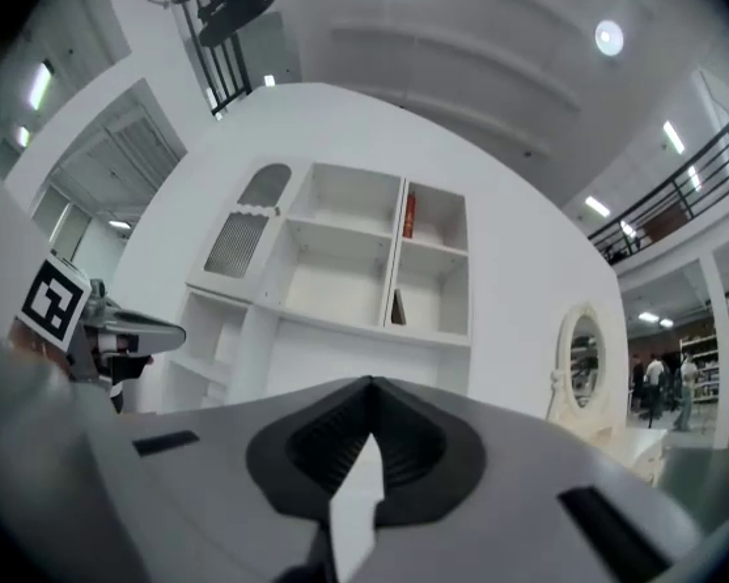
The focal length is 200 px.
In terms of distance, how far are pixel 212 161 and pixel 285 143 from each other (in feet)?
1.868

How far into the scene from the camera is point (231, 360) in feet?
2.417

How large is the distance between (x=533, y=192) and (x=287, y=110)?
2.171 m

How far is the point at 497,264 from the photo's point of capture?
0.915 meters

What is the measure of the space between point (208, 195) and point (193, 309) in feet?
2.755

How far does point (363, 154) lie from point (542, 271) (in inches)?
52.75

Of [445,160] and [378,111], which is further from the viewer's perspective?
[378,111]

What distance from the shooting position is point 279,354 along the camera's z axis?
75.7cm

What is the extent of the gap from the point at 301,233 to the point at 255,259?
0.216m

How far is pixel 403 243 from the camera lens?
664 millimetres

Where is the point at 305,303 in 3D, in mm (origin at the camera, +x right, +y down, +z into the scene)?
(-249, 54, 817)

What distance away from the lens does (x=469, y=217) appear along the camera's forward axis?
0.695 metres

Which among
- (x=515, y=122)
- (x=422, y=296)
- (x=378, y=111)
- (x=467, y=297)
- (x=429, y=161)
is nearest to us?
(x=467, y=297)

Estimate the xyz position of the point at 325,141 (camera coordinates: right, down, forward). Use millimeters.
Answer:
(-279, -1010, 1119)

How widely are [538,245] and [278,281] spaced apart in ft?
4.890

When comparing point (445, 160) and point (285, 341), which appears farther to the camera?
point (445, 160)

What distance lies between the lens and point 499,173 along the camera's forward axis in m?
1.162

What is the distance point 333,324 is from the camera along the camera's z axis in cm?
60.6

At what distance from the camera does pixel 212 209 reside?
3.090 ft

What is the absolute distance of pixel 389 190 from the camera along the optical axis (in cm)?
81.8

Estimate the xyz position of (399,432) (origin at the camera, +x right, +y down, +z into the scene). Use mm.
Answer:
(16, 68, 84)

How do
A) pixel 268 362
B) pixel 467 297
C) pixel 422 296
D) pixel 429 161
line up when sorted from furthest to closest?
pixel 429 161 → pixel 422 296 → pixel 268 362 → pixel 467 297
